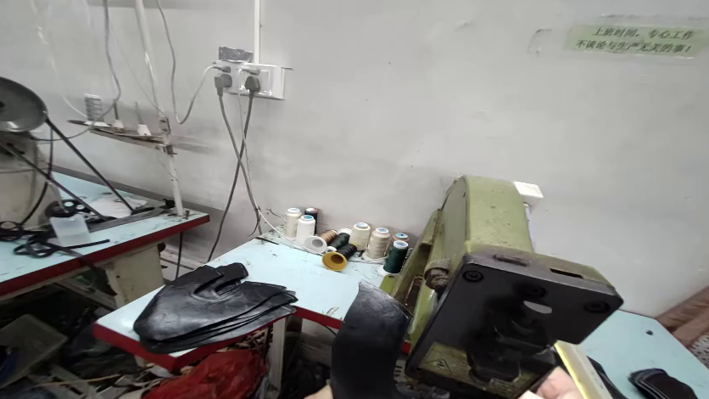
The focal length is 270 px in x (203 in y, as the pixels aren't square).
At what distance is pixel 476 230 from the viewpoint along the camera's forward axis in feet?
0.769

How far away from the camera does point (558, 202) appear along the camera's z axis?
59.7cm

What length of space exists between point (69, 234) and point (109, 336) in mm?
345

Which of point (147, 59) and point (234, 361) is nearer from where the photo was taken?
point (147, 59)

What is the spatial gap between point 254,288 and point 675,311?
967 mm

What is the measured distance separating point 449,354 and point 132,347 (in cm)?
47.6

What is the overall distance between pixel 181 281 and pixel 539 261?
1.946 ft

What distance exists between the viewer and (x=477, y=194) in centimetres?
30.2

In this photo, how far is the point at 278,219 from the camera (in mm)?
874

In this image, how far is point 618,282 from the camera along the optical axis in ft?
2.030

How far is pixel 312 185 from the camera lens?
766mm

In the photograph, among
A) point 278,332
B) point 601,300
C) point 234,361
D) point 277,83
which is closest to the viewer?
point 601,300

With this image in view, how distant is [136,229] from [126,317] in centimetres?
38.2

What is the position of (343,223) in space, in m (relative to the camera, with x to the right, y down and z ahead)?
(-0.031, 0.095, 0.777)

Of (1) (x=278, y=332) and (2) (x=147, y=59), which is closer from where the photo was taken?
(2) (x=147, y=59)

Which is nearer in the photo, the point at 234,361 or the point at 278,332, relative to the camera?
the point at 278,332

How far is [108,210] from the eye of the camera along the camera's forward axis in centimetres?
77.6

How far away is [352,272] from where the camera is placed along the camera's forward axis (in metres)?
0.644

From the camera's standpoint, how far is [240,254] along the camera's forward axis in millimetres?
665

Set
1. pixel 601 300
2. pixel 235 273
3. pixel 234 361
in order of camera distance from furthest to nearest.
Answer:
pixel 234 361 > pixel 235 273 > pixel 601 300

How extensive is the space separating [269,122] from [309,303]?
2.015ft

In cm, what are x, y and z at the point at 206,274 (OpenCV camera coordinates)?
(-31.1, 21.1, 54.3)

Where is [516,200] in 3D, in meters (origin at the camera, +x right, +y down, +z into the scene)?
(0.178, 0.002, 0.291)
